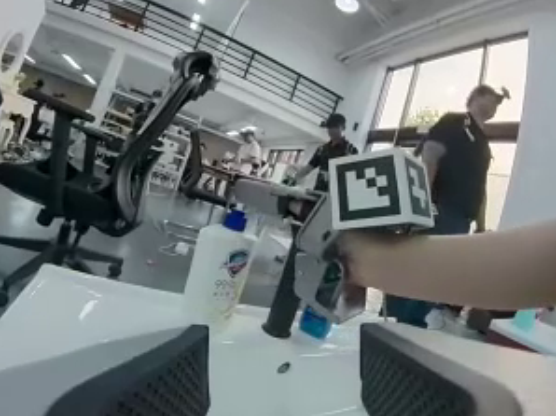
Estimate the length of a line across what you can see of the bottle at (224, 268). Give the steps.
True size ~ 7.5 cm
Endpoints: (193, 260), (247, 275)
Apparent size = sqrt((247 - 193)**2 + (275 - 260)**2) = 56 px
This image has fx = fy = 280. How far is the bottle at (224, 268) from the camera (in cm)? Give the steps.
Distance = focal length * true size / apparent size = 280 * 7.5 / 56 = 37.5 cm
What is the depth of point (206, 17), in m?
6.493
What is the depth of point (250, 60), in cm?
609.1
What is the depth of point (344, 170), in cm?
24.1
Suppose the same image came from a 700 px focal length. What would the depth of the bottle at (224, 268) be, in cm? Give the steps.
Distance = focal length * true size / apparent size = 700 * 7.5 / 56 = 93.8 cm
